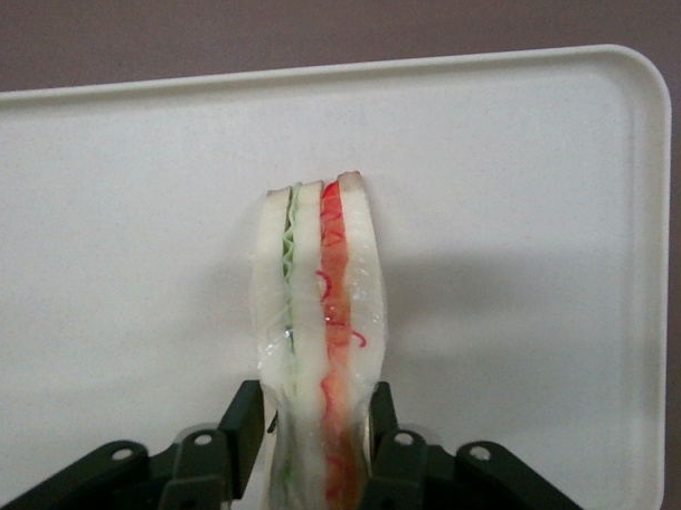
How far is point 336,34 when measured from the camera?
204 millimetres

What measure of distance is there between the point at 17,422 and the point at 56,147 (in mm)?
139

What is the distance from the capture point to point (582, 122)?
0.212 meters

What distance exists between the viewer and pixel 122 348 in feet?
0.711

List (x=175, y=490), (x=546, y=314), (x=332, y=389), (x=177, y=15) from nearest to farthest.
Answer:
(x=175, y=490) < (x=332, y=389) < (x=177, y=15) < (x=546, y=314)

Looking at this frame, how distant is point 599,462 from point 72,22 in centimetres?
34.8

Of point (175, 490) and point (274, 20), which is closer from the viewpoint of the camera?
point (175, 490)

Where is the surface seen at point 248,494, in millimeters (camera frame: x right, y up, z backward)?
(-49, -128, -228)

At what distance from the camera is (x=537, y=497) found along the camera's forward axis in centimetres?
9.0

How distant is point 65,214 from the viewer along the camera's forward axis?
208mm

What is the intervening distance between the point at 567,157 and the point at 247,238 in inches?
6.43

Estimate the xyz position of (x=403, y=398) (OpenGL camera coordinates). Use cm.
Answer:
(3.3, -7.6, -22.6)

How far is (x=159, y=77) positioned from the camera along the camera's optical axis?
0.204 m

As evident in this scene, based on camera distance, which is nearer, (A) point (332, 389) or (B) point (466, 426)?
(A) point (332, 389)

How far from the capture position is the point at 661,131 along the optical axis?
209 millimetres

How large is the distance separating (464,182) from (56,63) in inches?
7.80

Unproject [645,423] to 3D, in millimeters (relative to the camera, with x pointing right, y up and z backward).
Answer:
(169, -93, -233)

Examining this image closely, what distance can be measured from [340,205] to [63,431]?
0.186m

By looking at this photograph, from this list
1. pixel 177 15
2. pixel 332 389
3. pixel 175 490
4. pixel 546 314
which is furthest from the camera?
pixel 546 314

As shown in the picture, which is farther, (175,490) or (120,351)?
(120,351)

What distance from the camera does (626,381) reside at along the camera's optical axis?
23.0cm

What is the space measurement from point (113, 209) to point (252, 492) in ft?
0.530

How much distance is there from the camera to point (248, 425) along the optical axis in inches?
5.32
